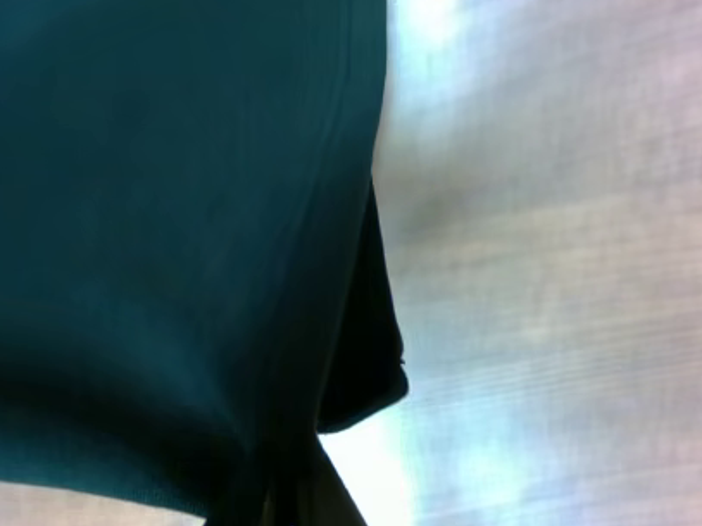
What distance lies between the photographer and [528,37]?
0.285m

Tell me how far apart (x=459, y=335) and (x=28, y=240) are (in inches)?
10.08

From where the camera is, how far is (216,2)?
27.7cm

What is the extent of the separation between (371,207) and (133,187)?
0.132 metres

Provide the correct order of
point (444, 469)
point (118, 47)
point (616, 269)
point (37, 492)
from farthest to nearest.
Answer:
point (37, 492) > point (444, 469) > point (616, 269) > point (118, 47)

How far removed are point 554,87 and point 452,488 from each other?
23.7 centimetres

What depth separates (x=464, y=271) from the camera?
12.43 inches

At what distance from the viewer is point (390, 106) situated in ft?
0.974

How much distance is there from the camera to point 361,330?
323mm

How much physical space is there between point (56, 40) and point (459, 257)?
0.816 feet

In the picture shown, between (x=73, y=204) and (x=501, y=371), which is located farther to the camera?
(x=501, y=371)

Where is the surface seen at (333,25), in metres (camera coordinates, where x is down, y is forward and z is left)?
(-0.120, 0.284, 0.009)

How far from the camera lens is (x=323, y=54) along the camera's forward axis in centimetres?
28.8

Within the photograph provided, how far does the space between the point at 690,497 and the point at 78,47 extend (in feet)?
1.399

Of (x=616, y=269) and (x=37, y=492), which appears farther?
(x=37, y=492)

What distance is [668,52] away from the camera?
0.932 feet

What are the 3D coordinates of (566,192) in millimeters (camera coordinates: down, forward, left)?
(-36, 303, -110)

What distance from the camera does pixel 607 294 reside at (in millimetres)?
315

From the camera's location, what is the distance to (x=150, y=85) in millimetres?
288

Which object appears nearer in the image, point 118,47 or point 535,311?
point 118,47

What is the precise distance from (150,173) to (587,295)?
0.246 m

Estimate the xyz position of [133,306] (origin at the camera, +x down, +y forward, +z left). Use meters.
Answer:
(0.025, 0.312, 0.126)

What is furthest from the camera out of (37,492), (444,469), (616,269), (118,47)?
(37,492)
